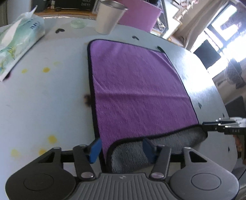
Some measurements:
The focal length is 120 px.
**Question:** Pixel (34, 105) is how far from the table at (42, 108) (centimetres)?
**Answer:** ~1.7 centimetres

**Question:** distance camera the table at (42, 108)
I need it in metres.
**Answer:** 0.163 metres, roughly.

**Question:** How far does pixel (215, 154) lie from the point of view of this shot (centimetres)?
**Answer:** Maybe 28.2 centimetres.

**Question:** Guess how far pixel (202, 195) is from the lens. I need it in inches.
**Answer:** 1.3 inches, roughly.

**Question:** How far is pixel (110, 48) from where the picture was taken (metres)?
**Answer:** About 0.295 metres.

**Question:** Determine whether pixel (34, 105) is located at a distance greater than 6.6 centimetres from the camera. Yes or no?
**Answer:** Yes

